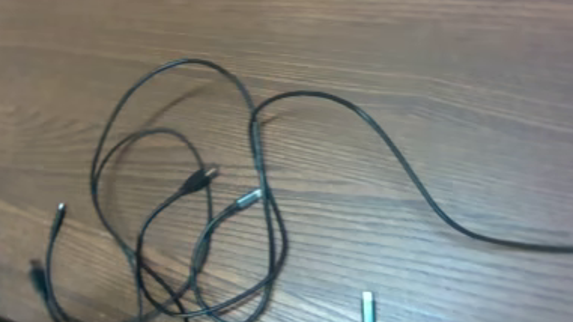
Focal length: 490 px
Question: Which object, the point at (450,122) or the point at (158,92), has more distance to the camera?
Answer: the point at (158,92)

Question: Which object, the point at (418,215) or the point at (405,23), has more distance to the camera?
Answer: the point at (405,23)

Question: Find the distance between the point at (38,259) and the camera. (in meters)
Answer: about 0.528 m

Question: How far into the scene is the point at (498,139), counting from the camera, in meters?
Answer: about 0.480 m

